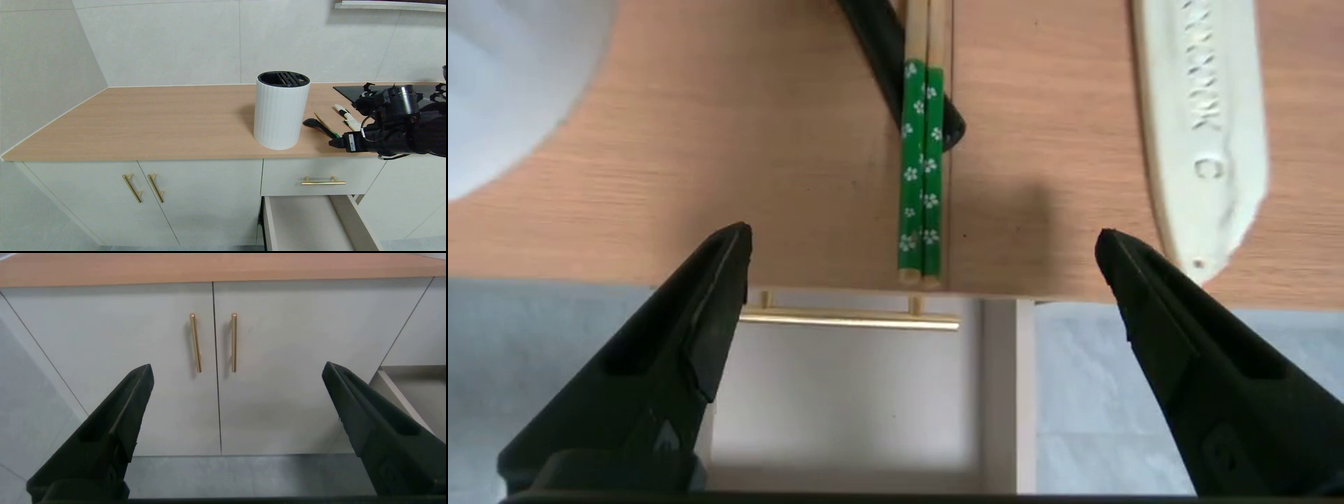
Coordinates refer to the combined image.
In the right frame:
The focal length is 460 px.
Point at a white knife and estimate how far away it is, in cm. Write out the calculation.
Pixel: (1202, 127)
Opposite edges: (1145, 145), (1266, 134)
Size in pixels = √((1266 - 1145)² + (145 - 134)²) = 121 px
Real size ≈ 5.2 cm
Distance = focal length · real size / size in pixels = 460 · 5.2 / 121 = 19.8 cm
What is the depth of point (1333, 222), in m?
0.206
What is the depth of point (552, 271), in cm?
17.7
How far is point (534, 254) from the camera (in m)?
0.177
